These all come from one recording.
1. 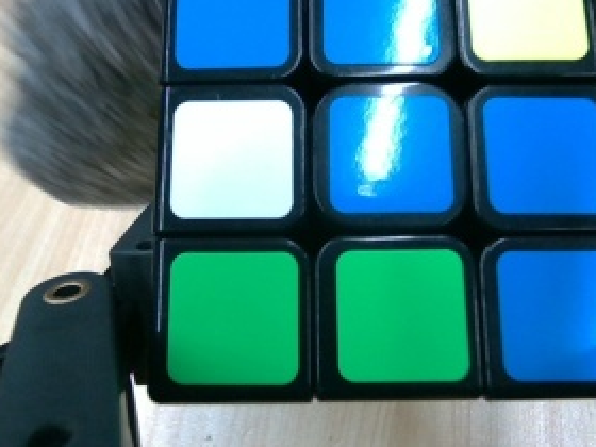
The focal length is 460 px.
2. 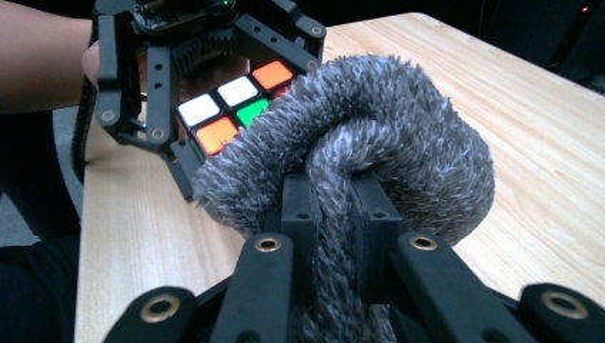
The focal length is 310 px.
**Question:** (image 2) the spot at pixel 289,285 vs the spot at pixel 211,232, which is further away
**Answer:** The spot at pixel 211,232.

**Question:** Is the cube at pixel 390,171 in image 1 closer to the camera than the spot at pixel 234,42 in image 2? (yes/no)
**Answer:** Yes.

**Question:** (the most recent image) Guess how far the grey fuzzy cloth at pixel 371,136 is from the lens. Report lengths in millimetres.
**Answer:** 87 millimetres.

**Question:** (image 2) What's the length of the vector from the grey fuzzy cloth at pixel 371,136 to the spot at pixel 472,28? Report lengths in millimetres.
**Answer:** 1545 millimetres.

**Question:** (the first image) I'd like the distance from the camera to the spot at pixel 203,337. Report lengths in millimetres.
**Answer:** 69 millimetres.

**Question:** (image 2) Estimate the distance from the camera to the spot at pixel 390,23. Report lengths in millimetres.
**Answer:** 565 millimetres.

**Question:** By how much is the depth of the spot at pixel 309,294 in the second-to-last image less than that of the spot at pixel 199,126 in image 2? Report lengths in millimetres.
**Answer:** 56 millimetres.

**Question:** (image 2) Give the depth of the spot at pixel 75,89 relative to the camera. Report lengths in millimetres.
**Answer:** 258 millimetres.

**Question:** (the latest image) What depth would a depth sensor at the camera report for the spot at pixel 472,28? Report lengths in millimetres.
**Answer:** 1317 millimetres.

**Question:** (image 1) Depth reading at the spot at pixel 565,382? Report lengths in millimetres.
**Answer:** 64 millimetres.

